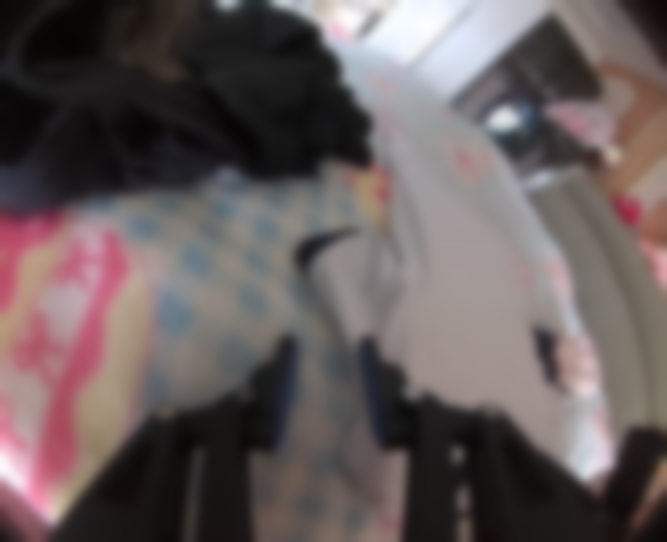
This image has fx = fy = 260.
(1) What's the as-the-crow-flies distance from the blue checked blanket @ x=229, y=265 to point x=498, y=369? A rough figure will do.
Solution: 30 centimeters
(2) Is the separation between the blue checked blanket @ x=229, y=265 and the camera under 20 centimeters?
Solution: yes
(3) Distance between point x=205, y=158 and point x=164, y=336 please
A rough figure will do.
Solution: 11 centimeters
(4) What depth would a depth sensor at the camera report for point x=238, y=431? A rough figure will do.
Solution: 6 centimeters
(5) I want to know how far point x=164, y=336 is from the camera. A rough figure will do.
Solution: 8 centimeters
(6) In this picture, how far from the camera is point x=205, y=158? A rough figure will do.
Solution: 14 centimeters
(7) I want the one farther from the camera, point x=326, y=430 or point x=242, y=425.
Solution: point x=326, y=430
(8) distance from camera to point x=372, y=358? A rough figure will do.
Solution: 10 centimeters
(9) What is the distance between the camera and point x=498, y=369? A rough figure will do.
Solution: 25 centimeters
